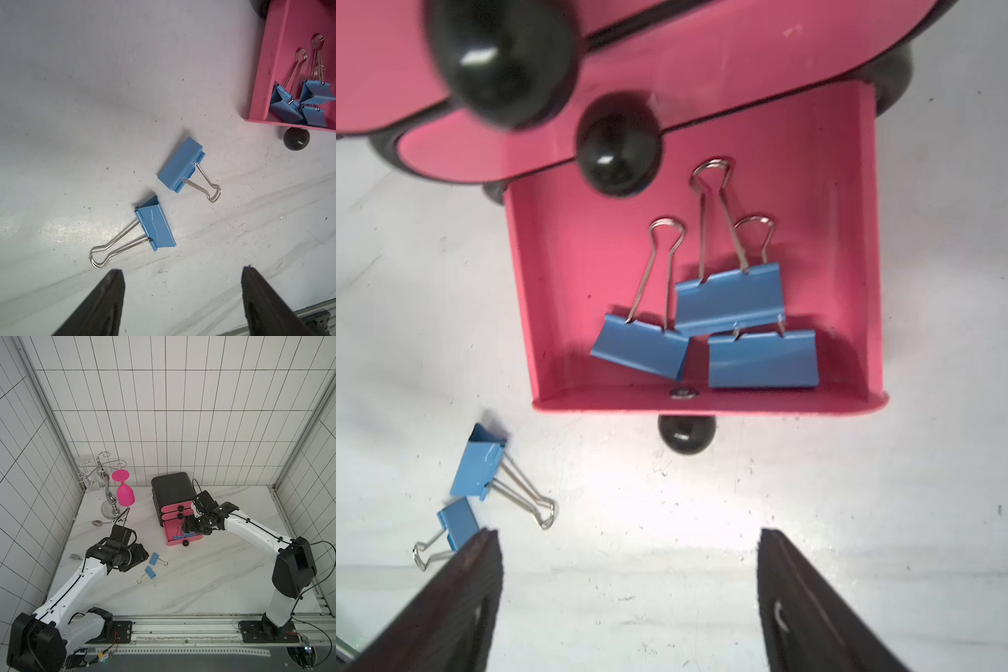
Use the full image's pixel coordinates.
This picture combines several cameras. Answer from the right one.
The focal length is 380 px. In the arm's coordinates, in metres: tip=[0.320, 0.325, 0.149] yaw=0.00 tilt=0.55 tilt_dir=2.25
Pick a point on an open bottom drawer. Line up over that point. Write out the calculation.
Open bottom drawer: at (557, 280)
Where the gripper would land: (704, 437)
Error right in the picture ~ -0.090 m
Error up in the picture ~ 0.076 m
Picture right, in the arm's axes = (cos(yaw), sin(yaw)) = (cos(0.00), sin(0.00)) = (1.000, 0.000)
Picture up, in the arm's axes = (-sin(yaw), cos(yaw)) = (0.000, 1.000)
Move = error right * picture right + error up * picture up = -0.090 * (1.000, 0.000) + 0.076 * (0.000, 1.000) = (-0.090, 0.076) m
New position = tip + move = (0.320, 0.325) + (-0.090, 0.076) = (0.230, 0.401) m
Distance to move = sqrt((-0.090)**2 + 0.076**2) = 0.118 m
Lined up before the move (within 0.02 m)? 0.118 >= 0.02, so no
